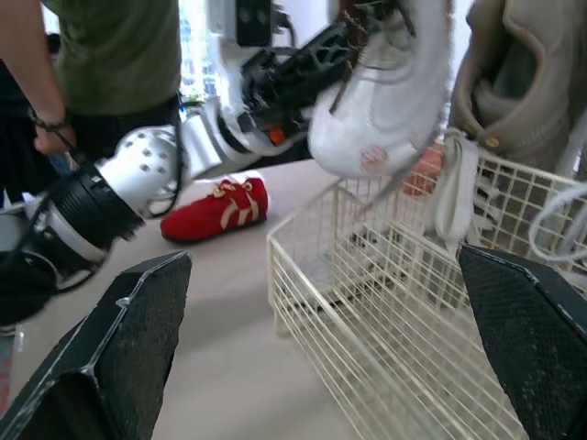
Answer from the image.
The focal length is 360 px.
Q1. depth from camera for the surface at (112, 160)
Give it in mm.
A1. 268 mm.

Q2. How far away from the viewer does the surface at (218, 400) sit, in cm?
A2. 27.2 cm.

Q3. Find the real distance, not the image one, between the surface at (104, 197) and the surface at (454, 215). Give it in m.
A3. 0.243 m.

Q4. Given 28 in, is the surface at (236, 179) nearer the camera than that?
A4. Yes.

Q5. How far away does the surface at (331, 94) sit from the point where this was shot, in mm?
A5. 192 mm.

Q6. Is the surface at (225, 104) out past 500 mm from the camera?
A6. No.

